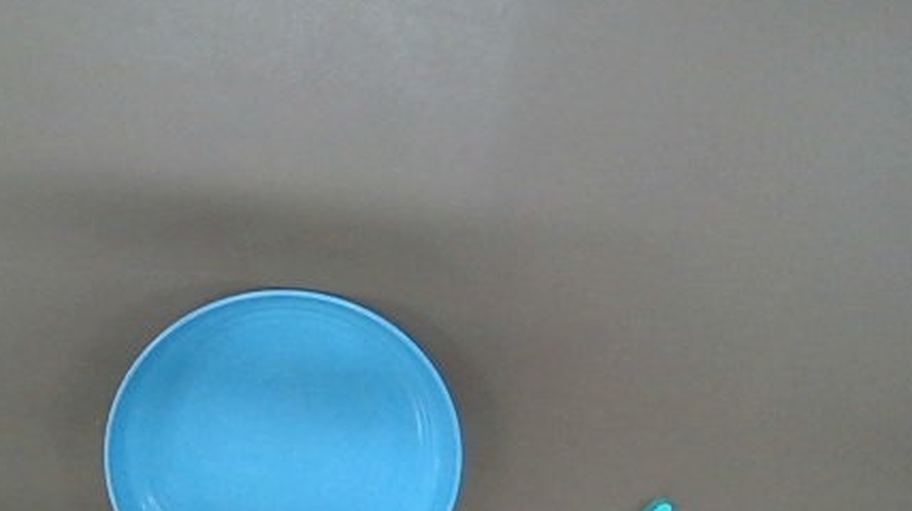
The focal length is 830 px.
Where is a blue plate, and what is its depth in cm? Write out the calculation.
Location: (284, 448)
Edge pixels: (105, 455), (461, 455)
Span in pixels = 461 - 105 = 356 px
True span ≈ 19.8 cm
Distance from the camera = focal length × true span / span in pixels = 830 × 19.8 / 356 = 46.2 cm
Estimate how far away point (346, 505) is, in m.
0.49
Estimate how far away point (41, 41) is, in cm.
43.3
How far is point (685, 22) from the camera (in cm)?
44.1
